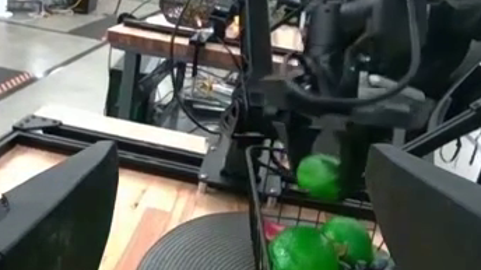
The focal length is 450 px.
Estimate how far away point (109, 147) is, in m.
0.100
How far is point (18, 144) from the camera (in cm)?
73.4
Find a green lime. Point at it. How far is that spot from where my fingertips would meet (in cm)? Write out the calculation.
Where the fingertips would meet: pixel (253, 165), depth: about 11.0 cm
Green lime: pixel (302, 251), depth: about 41.9 cm
Forward = object depth - fingertip depth = 41.9 - 11.0 = 30.9 cm
Right of the fingertips: about 7.5 cm
Down from the fingertips: about 13.4 cm
Straight-line distance = sqrt(forward^2 + right^2 + down^2) = sqrt(30.9^2 + 7.5^2 + 13.4^2) = 34.5 cm
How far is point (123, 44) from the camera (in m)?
1.776
